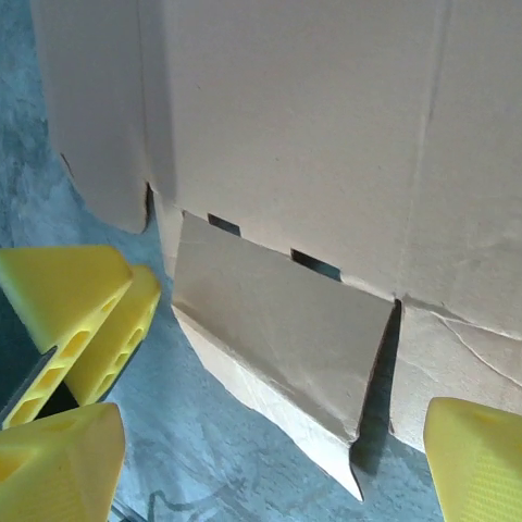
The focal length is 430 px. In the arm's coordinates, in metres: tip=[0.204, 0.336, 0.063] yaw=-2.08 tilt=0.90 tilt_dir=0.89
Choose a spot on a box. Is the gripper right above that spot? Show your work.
Box: at (419, 147)
Going straight down, the gripper lands at: (400, 353)
Offset right in the image ~ 0.001 m
Offset up in the image ~ 0.056 m
Image right, in the arm's axes = (cos(yaw), sin(yaw)) = (cos(-2.08), sin(-2.08)) = (-0.487, -0.873)
Image up, in the arm's axes = (-sin(yaw), cos(yaw)) = (0.873, -0.487)
Move = offset right * image right + offset up * image up = 0.001 * (-0.487, -0.873) + 0.056 * (0.873, -0.487) = (0.048, -0.028) m
Target = tip + move = (0.204, 0.336) + (0.048, -0.028) = (0.252, 0.308) m
Distance to move = sqrt(0.048**2 + (-0.028)**2) = 0.056 m
Lined up (within 0.02 m)? 0.056 >= 0.02, so no
